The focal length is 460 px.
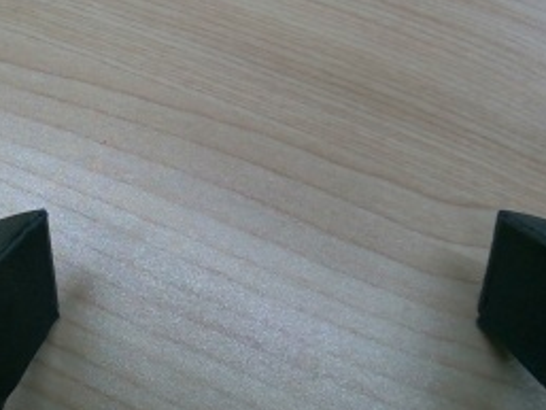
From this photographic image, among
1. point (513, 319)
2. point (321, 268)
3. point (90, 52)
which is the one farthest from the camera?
point (90, 52)

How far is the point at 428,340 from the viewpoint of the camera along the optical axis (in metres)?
0.100

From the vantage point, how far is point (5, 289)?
64 millimetres

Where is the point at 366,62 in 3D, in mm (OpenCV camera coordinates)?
(26, -40, 133)

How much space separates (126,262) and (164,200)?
0.017 metres

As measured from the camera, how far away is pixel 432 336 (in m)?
0.100

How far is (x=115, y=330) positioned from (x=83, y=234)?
0.078ft

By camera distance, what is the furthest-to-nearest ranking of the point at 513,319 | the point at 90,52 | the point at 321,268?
the point at 90,52, the point at 321,268, the point at 513,319

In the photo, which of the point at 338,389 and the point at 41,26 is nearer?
the point at 338,389

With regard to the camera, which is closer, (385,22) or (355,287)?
(355,287)

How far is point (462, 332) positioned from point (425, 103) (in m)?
0.060

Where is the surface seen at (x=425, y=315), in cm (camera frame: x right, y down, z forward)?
(3.2, 2.3, 10.2)

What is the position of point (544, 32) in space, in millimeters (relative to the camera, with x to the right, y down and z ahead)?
(79, -51, 143)

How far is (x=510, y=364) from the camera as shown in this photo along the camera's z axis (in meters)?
0.099

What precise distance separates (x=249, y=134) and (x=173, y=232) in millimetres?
33

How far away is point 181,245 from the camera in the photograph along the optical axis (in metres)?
0.104

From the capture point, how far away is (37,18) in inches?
5.15

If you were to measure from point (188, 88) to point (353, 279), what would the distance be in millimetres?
66

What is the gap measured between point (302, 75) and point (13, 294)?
9.2 centimetres

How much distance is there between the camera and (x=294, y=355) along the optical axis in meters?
0.096

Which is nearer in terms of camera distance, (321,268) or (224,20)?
(321,268)

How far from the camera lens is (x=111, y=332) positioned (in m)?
0.094

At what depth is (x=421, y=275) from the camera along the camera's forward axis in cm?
10.6
